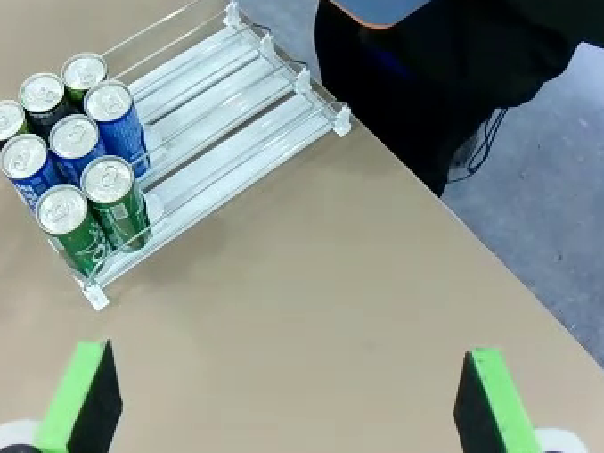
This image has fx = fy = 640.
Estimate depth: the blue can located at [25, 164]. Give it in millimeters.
Looks like 607 mm.
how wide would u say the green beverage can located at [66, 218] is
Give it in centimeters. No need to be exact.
Just about 5 cm.
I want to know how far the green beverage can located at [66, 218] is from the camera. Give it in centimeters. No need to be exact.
Its depth is about 58 cm.
